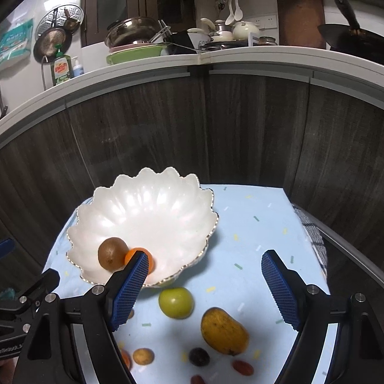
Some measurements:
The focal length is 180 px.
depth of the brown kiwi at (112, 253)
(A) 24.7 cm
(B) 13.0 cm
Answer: (A) 24.7 cm
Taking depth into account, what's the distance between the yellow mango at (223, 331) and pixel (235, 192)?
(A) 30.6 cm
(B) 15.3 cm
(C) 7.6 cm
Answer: (A) 30.6 cm
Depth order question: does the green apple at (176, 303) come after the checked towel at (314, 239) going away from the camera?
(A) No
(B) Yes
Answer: (A) No
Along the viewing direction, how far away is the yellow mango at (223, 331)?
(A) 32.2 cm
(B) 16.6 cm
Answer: (B) 16.6 cm
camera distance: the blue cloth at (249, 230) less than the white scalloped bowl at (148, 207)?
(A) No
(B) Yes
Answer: (B) Yes
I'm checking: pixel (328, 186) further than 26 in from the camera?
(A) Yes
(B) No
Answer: (B) No
